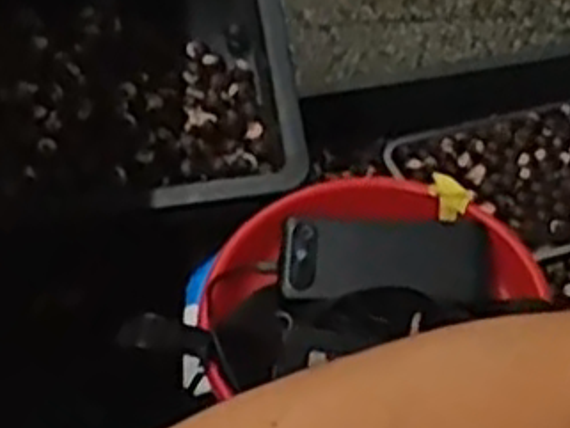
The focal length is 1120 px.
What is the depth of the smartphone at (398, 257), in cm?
84.9
